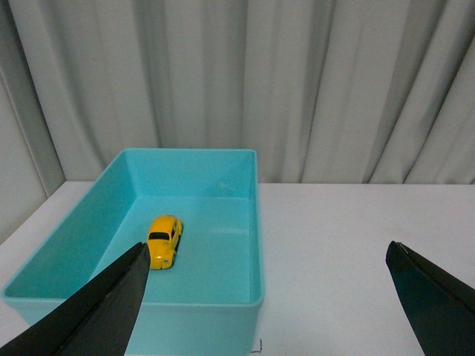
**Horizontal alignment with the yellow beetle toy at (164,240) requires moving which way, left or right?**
left

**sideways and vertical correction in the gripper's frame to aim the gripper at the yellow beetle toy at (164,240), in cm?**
10.8 to the left, then 20.0 down

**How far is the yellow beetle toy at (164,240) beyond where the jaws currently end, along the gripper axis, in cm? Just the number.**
23.2

